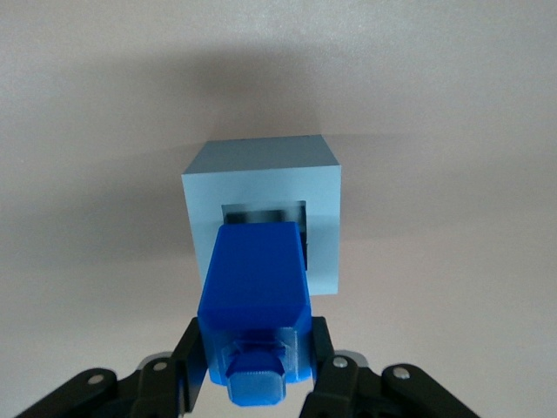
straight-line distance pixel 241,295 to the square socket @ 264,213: 7.6 cm.
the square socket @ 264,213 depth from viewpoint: 20.8 cm.
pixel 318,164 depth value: 19.2 cm.
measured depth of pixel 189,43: 23.1 cm.
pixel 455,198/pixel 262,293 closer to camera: Pixel 262,293.
